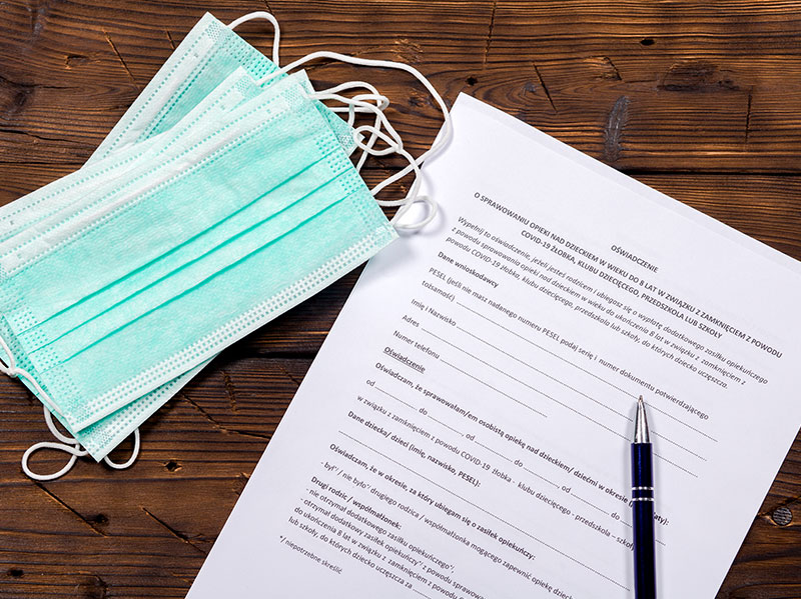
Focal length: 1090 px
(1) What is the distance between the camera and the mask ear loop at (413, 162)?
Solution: 20.0 in.
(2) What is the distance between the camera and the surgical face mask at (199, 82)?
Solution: 20.1 in.
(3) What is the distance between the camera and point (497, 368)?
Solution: 19.9 in.
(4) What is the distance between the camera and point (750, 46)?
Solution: 20.4 in.
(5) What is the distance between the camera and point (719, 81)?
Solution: 20.3 in.
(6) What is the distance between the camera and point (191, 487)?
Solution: 19.9 in.
